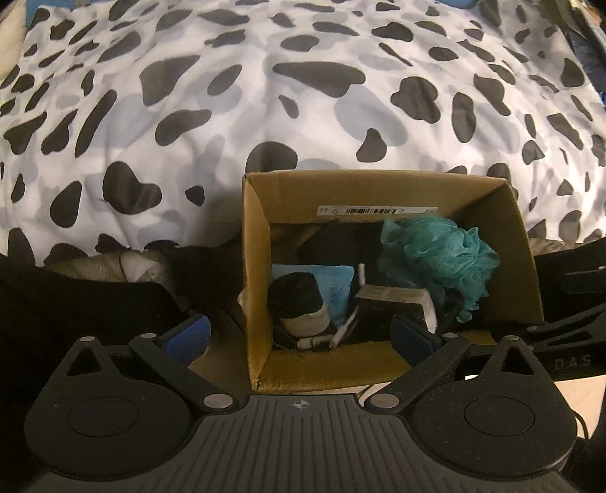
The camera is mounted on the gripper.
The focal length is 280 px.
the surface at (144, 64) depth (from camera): 26.2 cm
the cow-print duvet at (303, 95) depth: 26.2 cm
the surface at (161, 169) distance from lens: 25.2 cm
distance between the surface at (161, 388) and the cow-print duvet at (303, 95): 28.6 cm
